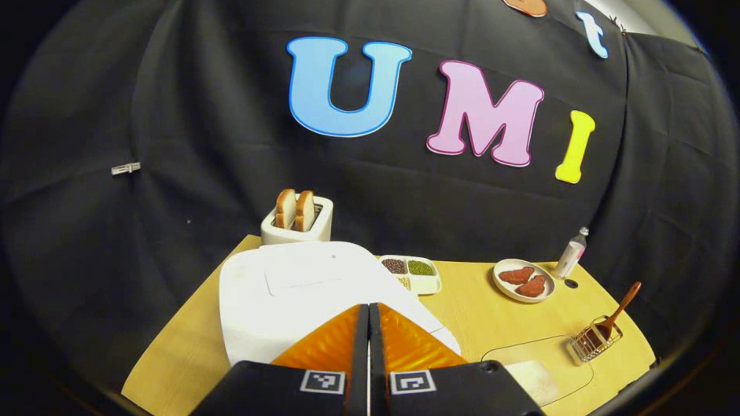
Tell me which of the surface at [248, 366] and the surface at [249, 193] sits nearer to the lens.
In the depth comparison of the surface at [248, 366] and the surface at [249, 193], the closer one is the surface at [248, 366].
what depth is the surface at [412, 32] at
From the lens, the surface at [412, 32] is about 50.6 centimeters away.
Along the viewing direction, how far away is the surface at [503, 127]?
From the lens, the surface at [503, 127] is about 61.8 centimeters away.
Tell me the distance from the viewpoint to the surface at [167, 207].
The picture puts the surface at [167, 207] at a depth of 60.3 centimeters.
please estimate depth for the surface at [478, 48]
The surface at [478, 48] has a depth from the camera of 52.2 centimeters.
Estimate the distance that separates the surface at [167, 207] and the surface at [412, 32].
The Euclidean distance from the surface at [167, 207] to the surface at [412, 32] measures 92.7 centimeters.
Give me the range from the camera to the surface at [443, 70].
The surface at [443, 70] has a depth from the camera of 55.1 centimeters.
